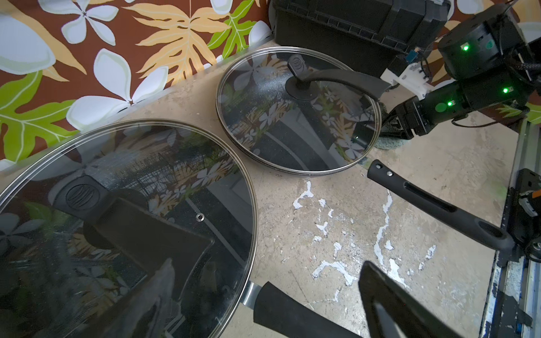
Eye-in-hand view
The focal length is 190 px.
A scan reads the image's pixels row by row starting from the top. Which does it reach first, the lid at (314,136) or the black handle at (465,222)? The lid.
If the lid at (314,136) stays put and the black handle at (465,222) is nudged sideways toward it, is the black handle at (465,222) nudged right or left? Left.
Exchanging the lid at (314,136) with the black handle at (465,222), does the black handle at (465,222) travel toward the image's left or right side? Left.
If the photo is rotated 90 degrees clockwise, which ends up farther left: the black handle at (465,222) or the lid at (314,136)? The black handle.
